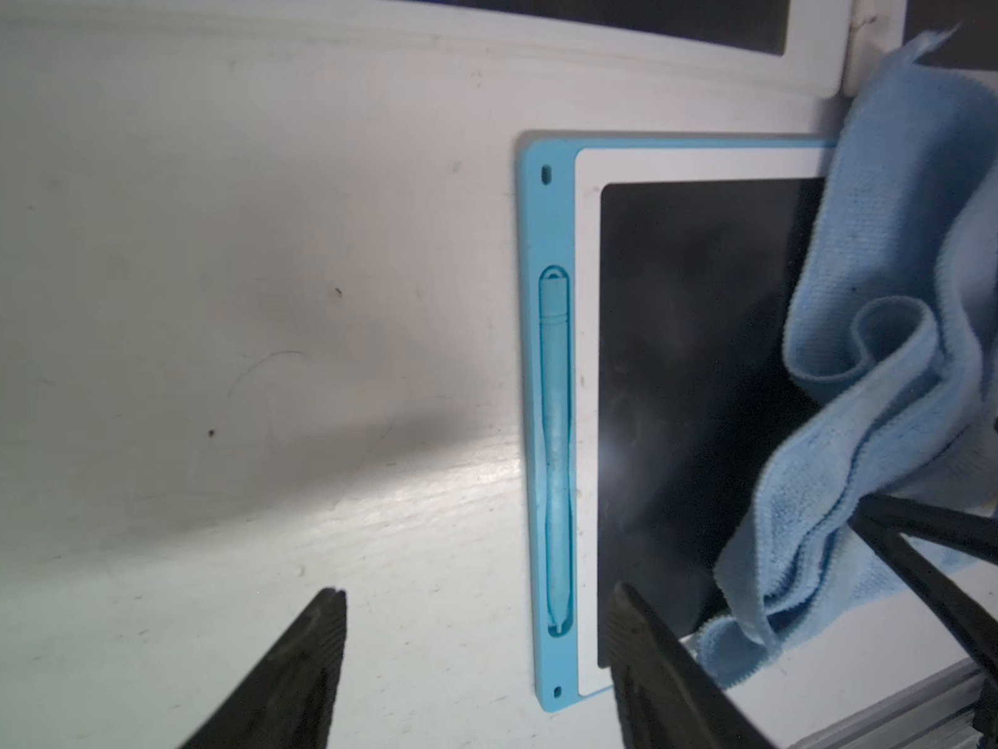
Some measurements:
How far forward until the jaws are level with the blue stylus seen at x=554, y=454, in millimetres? 52 millimetres
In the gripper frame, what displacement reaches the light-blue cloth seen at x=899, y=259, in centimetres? right 16.1 centimetres / up 5.1 centimetres / forward 9.9 centimetres
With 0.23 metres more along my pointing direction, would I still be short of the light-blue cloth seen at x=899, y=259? no
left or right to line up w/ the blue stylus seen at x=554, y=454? right
